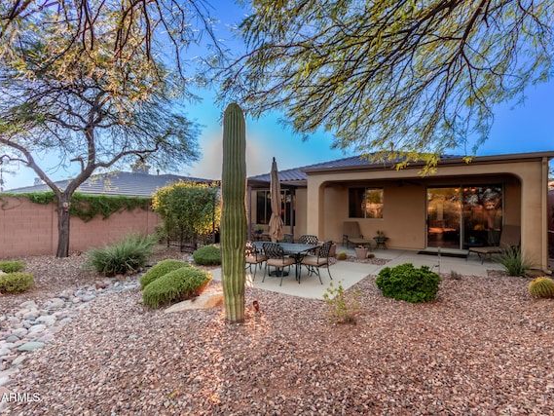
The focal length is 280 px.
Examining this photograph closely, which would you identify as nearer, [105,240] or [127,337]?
[127,337]

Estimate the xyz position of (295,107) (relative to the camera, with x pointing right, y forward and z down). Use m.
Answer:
(0.30, 4.39, -1.59)

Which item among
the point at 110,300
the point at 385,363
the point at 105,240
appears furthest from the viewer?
the point at 105,240

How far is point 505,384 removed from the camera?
2.47 meters

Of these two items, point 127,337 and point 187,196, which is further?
point 187,196

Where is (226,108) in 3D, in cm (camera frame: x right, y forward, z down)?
(-71, 394, -141)

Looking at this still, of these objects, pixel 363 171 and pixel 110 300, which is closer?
pixel 110 300

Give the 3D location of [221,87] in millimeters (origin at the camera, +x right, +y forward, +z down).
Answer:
(-800, 4044, -1754)

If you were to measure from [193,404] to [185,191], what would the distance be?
832 centimetres

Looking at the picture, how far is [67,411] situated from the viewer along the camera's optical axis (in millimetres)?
2314

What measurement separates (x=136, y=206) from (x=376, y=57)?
11.1 m

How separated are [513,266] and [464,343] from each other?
4.60 m

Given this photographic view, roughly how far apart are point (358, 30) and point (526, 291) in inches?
216

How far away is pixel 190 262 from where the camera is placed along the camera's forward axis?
27.8 feet

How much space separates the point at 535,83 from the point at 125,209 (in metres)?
12.8

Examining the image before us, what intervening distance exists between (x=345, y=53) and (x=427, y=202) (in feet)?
27.2

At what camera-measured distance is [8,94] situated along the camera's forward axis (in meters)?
6.87

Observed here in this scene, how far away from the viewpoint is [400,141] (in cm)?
545

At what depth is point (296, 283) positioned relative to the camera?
236 inches

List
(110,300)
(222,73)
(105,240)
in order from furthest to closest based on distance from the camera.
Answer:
(105,240)
(110,300)
(222,73)

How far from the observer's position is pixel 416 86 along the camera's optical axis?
183 inches

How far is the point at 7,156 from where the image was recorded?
8.56 m

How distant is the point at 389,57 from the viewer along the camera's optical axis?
3.94 meters
